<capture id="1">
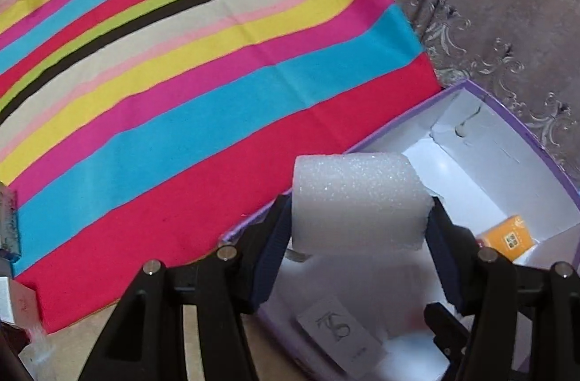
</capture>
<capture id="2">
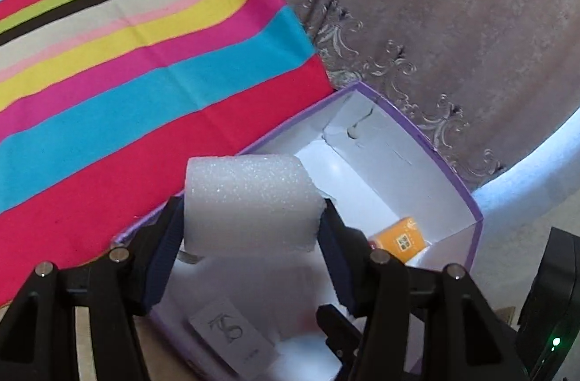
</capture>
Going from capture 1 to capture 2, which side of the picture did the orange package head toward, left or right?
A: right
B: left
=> B
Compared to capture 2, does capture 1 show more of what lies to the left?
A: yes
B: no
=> A
